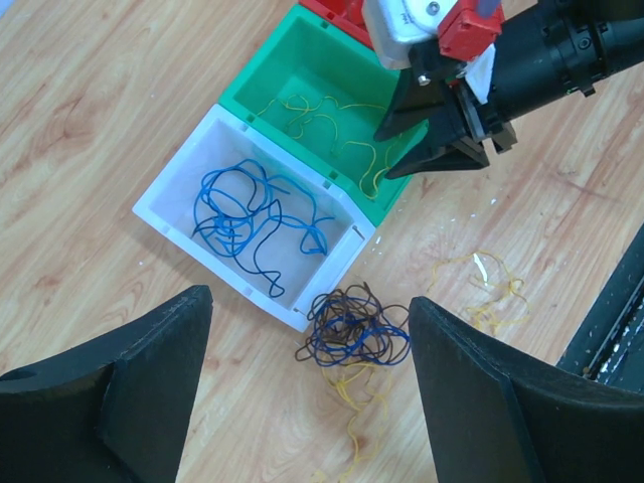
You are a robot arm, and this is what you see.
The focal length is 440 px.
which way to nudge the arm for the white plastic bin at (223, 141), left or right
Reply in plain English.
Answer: Pretty sure it's left.
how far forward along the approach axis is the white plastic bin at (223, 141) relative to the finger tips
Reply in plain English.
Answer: I'd say 263 millimeters.
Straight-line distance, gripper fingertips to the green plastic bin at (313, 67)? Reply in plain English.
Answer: roughly 376 millimeters
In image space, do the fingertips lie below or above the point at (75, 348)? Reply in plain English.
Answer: The fingertips appear above the point at (75, 348) in the frame.
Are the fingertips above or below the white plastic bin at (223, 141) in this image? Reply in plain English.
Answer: In the image, the fingertips are below the white plastic bin at (223, 141).
